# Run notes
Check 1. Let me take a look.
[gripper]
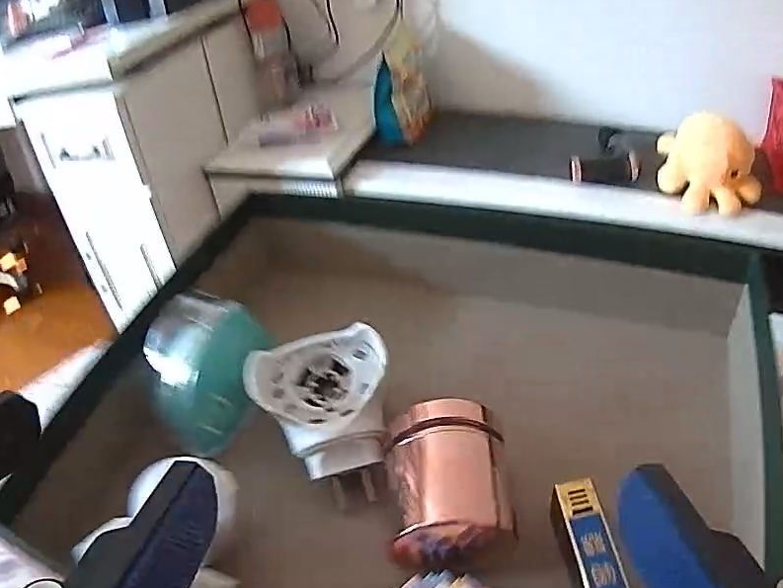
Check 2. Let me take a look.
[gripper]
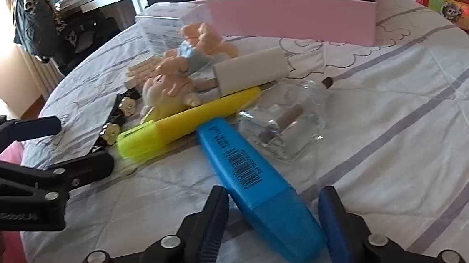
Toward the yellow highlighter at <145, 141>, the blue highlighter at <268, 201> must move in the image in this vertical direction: up.
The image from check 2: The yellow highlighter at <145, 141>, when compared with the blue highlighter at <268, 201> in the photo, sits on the left.
